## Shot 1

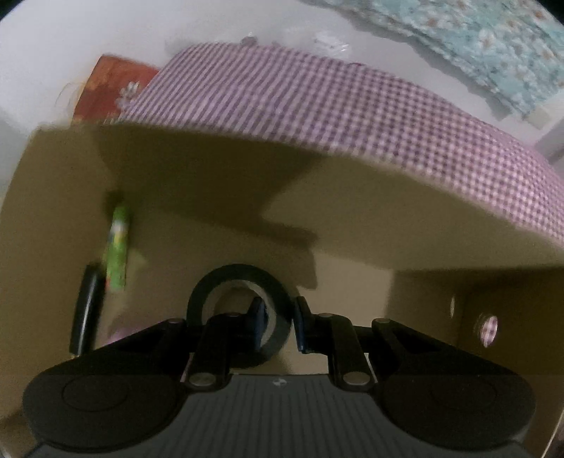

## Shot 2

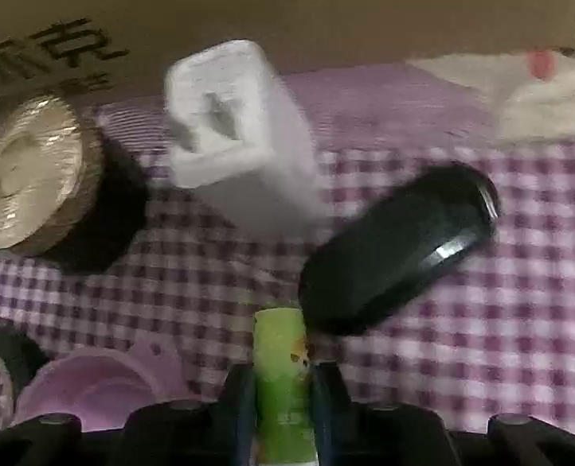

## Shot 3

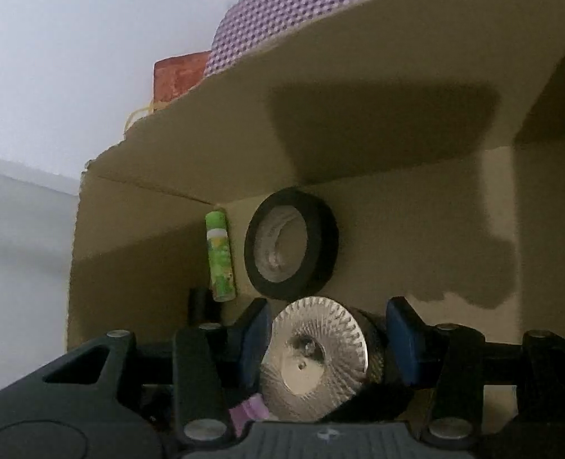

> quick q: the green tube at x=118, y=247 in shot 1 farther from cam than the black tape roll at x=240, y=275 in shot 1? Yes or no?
Yes.
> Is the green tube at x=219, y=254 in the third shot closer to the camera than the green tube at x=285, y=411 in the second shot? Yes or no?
No.
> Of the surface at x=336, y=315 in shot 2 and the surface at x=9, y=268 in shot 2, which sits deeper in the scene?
surface at x=9, y=268 in shot 2
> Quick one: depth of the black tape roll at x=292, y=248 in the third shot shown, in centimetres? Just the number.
24.4
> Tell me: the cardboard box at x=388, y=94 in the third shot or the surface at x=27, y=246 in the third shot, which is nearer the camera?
cardboard box at x=388, y=94 in the third shot
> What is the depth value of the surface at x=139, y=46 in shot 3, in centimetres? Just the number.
81.4
